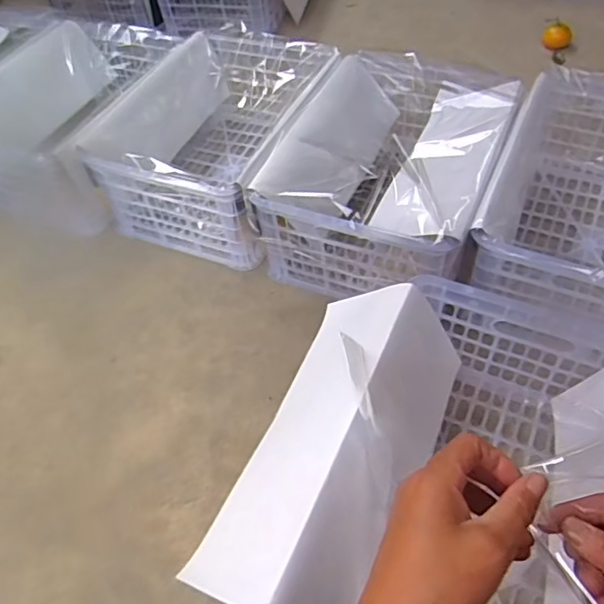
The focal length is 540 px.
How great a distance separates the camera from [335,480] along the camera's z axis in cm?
50.2

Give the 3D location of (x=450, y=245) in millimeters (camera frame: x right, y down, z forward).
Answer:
(184, -70, 669)

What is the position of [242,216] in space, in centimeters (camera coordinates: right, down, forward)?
(-9.2, -13.0, 82.5)

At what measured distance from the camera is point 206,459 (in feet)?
2.365

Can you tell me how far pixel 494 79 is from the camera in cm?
88.0

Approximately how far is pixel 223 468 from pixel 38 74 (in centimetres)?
91.1

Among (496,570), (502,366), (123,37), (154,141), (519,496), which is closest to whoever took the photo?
(496,570)

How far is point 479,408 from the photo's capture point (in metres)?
0.701

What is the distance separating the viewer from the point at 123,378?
0.807m

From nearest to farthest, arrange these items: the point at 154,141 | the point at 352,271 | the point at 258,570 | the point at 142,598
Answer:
the point at 258,570 → the point at 142,598 → the point at 352,271 → the point at 154,141

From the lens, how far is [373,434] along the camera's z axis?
53.3 centimetres

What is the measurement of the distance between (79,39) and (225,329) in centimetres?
76.6

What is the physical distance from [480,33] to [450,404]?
3.215ft

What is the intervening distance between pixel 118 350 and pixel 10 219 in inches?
19.16

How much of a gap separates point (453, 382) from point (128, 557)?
18.12 inches

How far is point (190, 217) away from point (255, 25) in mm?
771

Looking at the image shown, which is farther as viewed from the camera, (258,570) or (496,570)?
(258,570)

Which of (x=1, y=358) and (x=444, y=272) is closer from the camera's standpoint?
(x=444, y=272)

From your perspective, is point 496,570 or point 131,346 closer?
point 496,570

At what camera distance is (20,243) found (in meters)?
1.038

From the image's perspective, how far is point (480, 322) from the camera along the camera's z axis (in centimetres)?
65.1

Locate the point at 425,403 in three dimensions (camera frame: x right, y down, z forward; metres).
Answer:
(0.147, 0.121, 0.646)

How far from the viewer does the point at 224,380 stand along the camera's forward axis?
0.798 metres
